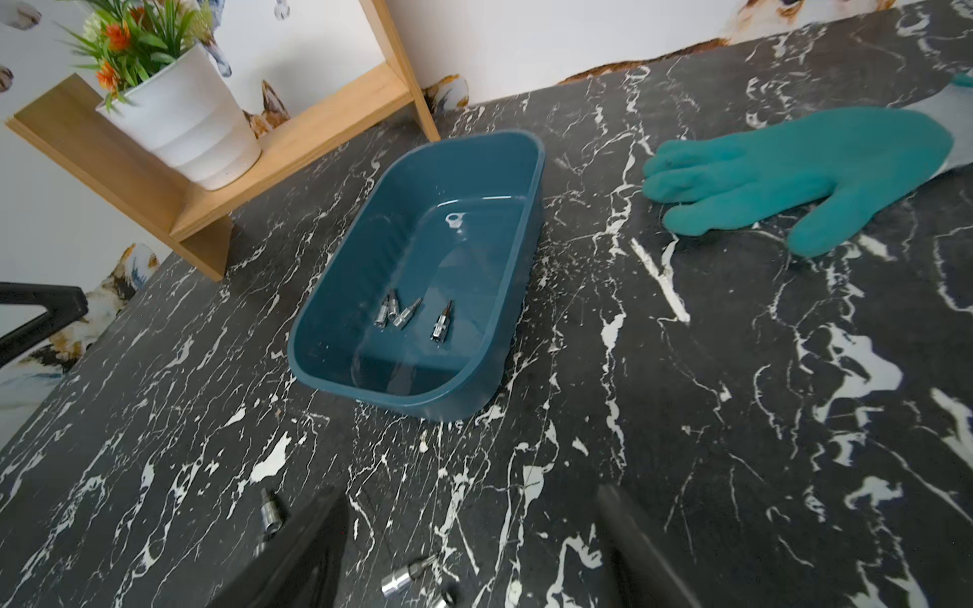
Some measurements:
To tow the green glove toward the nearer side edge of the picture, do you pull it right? Yes.
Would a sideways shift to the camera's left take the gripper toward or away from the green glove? Away from.
